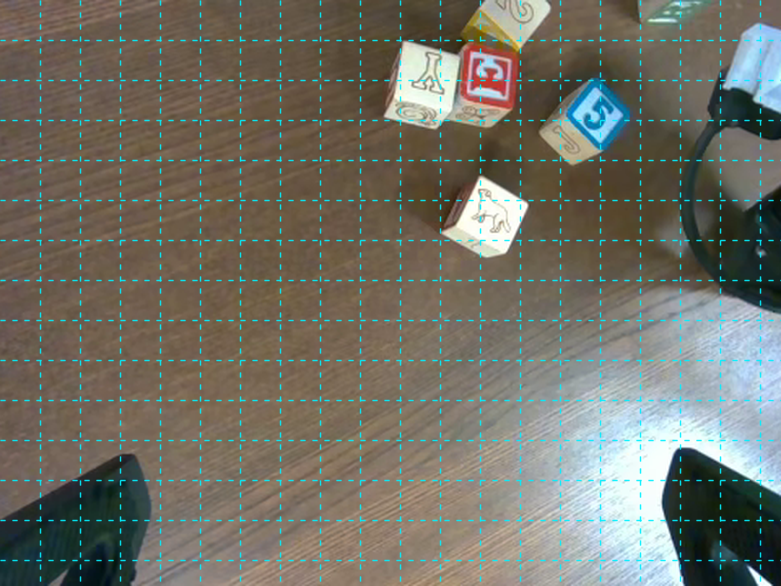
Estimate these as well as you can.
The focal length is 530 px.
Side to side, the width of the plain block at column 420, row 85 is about 3 centimetres.
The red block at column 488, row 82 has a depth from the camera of 27 centimetres.
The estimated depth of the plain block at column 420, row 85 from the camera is 26 centimetres.
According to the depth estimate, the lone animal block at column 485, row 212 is 27 centimetres from the camera.
